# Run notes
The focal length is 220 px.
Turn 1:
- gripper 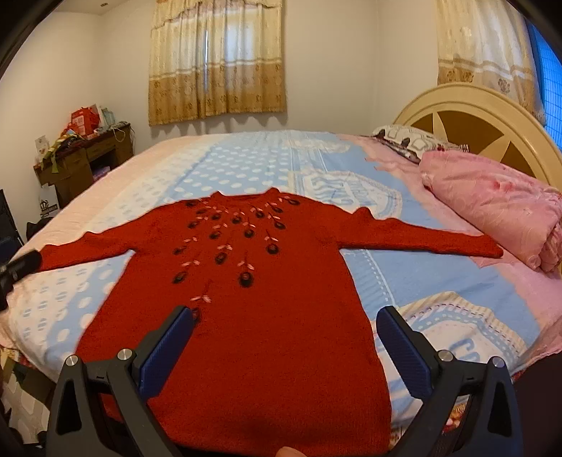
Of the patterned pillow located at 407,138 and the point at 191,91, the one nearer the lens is the patterned pillow located at 407,138.
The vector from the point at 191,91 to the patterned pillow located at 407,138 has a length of 203.8 centimeters.
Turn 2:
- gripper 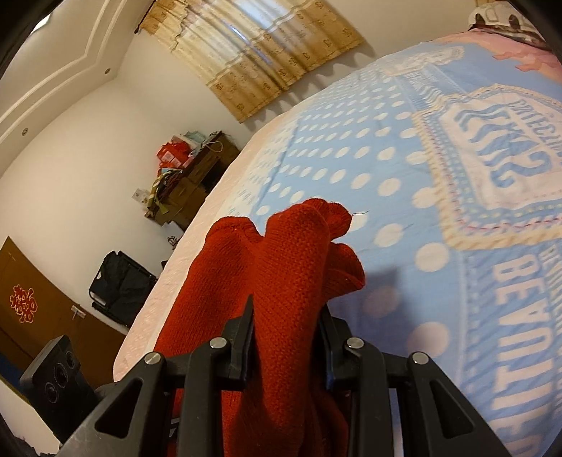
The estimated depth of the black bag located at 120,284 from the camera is 154.7 centimeters.
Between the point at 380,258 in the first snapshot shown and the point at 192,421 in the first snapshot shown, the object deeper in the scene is the point at 380,258 in the first snapshot shown.
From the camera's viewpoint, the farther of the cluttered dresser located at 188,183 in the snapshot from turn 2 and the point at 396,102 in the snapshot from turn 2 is the cluttered dresser located at 188,183 in the snapshot from turn 2.
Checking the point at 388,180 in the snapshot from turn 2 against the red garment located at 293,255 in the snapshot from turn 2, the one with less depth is the red garment located at 293,255 in the snapshot from turn 2.
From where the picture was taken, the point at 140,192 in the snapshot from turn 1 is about 61.6 centimeters away.
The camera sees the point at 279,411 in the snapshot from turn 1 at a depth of 13.7 centimeters.
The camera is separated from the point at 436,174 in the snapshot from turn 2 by 18.9 centimeters.
